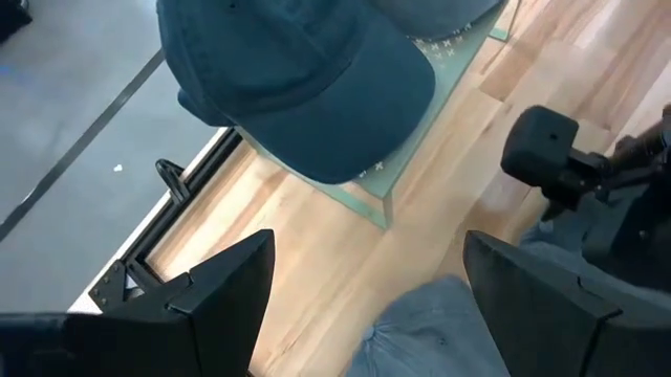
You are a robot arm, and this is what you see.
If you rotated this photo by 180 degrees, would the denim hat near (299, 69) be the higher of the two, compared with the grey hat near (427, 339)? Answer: no
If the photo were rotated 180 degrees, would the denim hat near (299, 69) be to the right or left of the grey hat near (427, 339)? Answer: right
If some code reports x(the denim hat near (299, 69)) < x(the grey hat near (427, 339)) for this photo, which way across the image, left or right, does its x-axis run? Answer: right
